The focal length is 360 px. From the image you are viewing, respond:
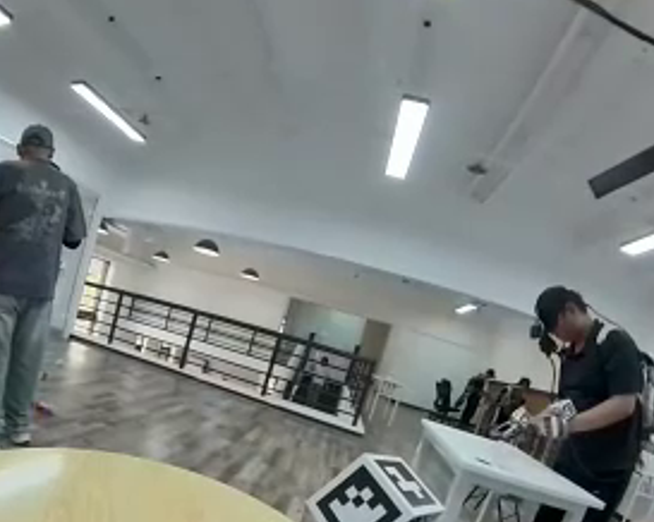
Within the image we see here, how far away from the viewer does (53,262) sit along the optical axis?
5.091 ft

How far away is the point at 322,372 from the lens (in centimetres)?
516.1

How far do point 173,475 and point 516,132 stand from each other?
4237 millimetres

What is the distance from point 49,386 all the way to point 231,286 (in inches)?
144.17

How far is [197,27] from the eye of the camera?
341.2 centimetres

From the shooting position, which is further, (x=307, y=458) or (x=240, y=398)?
(x=240, y=398)

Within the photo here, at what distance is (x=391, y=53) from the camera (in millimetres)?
3397

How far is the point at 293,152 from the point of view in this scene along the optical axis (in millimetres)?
5313

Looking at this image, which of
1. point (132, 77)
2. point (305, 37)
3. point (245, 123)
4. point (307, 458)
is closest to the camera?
point (307, 458)

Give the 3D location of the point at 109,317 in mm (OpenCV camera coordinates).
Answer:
(-3539, 786, 5225)

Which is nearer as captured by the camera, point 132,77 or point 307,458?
point 307,458

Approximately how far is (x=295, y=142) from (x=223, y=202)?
1.325m

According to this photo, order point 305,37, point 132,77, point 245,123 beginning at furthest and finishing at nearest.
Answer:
point 245,123, point 132,77, point 305,37

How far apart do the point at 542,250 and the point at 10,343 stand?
5760mm

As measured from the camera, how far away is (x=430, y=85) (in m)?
3.648

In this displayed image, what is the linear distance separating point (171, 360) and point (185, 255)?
1.875 m

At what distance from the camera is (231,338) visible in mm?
5293

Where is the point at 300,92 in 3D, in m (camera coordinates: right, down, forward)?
(-0.244, -1.934, 4.207)

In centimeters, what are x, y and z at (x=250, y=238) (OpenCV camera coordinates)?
(-107.0, -34.6, 519.4)

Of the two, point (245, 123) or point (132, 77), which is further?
point (245, 123)

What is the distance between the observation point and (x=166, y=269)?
597.8 cm

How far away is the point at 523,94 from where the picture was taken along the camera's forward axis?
335.7cm

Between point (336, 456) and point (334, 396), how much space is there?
1.854m
